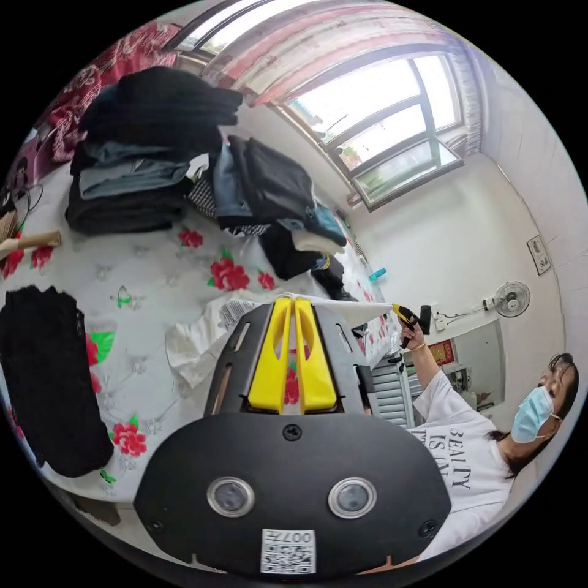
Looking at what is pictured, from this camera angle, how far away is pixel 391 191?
5.088 feet

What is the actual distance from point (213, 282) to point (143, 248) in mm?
221

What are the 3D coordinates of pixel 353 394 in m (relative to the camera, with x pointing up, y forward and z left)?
(-0.039, 0.063, -0.024)

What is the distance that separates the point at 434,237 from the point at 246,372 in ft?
7.36

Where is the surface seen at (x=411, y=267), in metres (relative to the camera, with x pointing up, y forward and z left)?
(0.364, 1.708, -1.342)

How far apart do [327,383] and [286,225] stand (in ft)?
1.85

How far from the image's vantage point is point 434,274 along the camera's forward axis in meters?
1.53

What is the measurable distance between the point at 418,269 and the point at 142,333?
224.6 cm

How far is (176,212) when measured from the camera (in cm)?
37.6

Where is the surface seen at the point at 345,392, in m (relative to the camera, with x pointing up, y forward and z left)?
(-0.039, 0.063, -0.020)

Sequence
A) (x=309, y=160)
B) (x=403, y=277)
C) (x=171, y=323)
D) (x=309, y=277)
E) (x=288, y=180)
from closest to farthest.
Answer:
1. (x=171, y=323)
2. (x=288, y=180)
3. (x=309, y=277)
4. (x=309, y=160)
5. (x=403, y=277)

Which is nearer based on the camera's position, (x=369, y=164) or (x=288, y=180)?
(x=288, y=180)

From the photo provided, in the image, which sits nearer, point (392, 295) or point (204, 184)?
point (204, 184)

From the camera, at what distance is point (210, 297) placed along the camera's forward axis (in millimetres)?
443

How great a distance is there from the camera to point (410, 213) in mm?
1626

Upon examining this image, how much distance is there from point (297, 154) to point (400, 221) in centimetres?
138.2

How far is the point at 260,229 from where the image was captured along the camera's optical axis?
54.6 centimetres

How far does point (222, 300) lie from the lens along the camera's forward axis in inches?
18.35

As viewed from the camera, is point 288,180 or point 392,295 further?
point 392,295

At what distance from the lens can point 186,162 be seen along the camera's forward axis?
1.000 ft

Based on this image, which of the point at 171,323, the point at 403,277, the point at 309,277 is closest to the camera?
the point at 171,323

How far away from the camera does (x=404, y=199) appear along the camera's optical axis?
64.38 inches

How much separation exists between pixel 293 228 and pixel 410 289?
1.76m
